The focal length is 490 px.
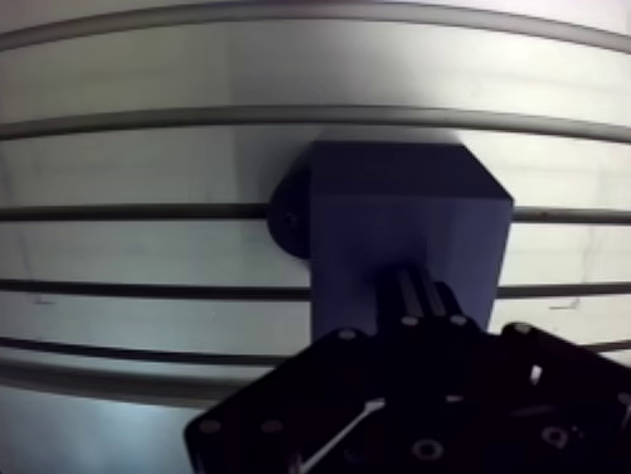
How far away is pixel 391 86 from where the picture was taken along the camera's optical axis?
0.21 m

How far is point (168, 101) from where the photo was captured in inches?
8.59

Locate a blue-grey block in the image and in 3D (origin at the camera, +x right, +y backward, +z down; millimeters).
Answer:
(406, 214), at (32, -169, -8)

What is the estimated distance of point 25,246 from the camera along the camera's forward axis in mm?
255

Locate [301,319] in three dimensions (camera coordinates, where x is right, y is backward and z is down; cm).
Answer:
(-0.8, -27.5, 4.7)

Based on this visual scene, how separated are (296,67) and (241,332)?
15.4 centimetres

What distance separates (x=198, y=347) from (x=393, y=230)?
16.8 cm

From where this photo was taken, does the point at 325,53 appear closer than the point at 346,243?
No

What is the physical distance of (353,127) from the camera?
22.5 centimetres

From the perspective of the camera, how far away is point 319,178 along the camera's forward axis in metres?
0.18

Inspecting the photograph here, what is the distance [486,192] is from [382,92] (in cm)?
7.5

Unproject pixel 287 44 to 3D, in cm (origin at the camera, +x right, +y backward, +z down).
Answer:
(-1.3, -20.7, -8.7)

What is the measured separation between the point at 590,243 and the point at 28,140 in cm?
32.3

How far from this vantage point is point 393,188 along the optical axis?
173 millimetres

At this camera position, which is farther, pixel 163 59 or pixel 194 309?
pixel 194 309

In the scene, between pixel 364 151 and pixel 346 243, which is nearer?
pixel 346 243

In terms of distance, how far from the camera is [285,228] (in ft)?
0.77

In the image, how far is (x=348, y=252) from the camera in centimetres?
17.5
